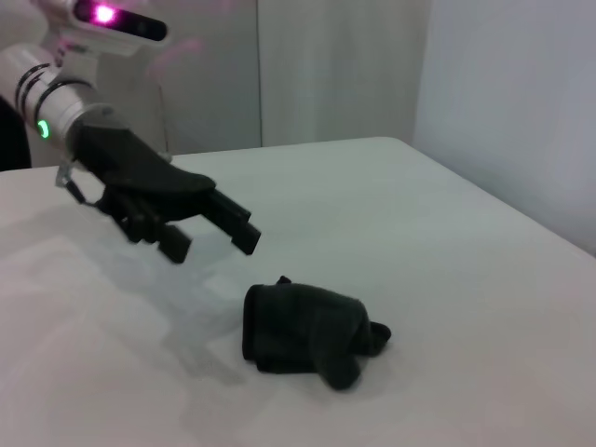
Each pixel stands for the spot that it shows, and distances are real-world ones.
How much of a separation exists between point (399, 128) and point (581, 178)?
19.44 inches

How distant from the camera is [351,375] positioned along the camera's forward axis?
0.377 meters

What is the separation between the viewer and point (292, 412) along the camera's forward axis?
1.149 ft

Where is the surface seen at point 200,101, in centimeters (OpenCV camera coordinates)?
(-30.5, -36.7, 166.7)

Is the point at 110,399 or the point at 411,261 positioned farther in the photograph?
the point at 411,261

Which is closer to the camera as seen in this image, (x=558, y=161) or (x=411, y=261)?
(x=411, y=261)

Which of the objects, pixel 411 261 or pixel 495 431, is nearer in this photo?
pixel 495 431

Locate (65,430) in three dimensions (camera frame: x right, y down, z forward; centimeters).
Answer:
(-13.7, 11.8, 32.6)

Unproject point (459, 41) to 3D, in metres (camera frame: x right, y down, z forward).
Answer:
(0.216, -0.256, 0.790)

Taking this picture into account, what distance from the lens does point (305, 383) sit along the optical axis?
0.374 metres

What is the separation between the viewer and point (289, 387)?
1.213 feet

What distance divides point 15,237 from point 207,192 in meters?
0.242

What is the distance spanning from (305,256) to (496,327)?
0.580 feet

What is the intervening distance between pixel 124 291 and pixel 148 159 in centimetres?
12.6

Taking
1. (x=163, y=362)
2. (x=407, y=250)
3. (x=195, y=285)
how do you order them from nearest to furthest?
(x=163, y=362), (x=195, y=285), (x=407, y=250)

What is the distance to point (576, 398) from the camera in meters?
0.381

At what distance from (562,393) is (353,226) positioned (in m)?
0.263

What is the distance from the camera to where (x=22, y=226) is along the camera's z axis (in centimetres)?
54.1

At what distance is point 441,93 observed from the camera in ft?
2.755

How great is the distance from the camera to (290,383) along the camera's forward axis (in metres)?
0.373

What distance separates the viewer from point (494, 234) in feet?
1.949

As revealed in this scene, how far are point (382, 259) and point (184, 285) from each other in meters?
0.184

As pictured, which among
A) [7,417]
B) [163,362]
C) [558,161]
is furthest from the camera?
[558,161]
